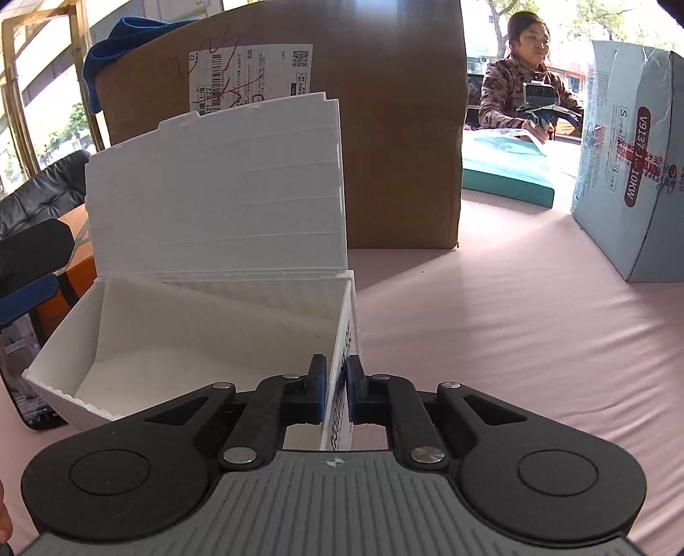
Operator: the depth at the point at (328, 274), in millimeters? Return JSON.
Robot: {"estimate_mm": 165}
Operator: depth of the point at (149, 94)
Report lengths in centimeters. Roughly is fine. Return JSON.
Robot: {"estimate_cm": 27}
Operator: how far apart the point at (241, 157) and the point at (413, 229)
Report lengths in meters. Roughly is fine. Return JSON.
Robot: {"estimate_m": 0.23}
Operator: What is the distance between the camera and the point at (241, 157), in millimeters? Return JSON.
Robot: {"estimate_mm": 154}
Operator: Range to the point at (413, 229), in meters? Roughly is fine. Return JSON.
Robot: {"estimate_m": 0.34}
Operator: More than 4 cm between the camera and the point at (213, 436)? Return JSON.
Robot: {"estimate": true}
